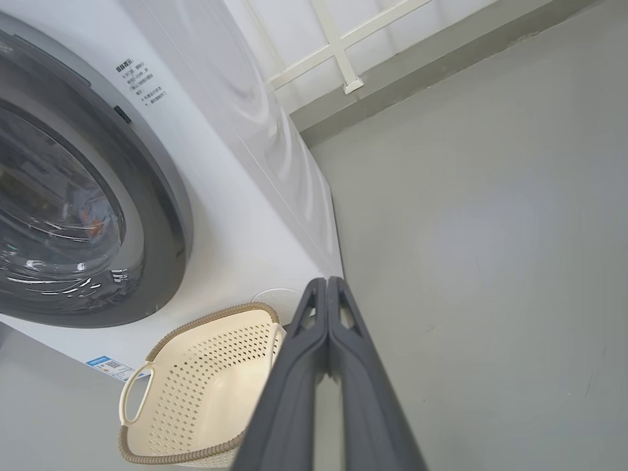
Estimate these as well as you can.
Identify the one closer to the camera: the basket at pixel (193, 386) or the spot at pixel (343, 120).

The basket at pixel (193, 386).

Compare the depth of the spot at pixel (341, 16) and the spot at pixel (192, 50); which is closer to the camera?

The spot at pixel (192, 50).

Which of these is closer to the viewer: the spot at pixel (76, 453) or the spot at pixel (186, 103)?

The spot at pixel (186, 103).

How far does the camera sit from the spot at pixel (546, 454)? In cm, please.

30.6 centimeters.

Say the depth of the spot at pixel (566, 305). In cm, please.

39.2 centimeters.

Now find how far the spot at pixel (186, 103) is from the basket at pixel (193, 386). In cm, please.

49.8 centimeters.

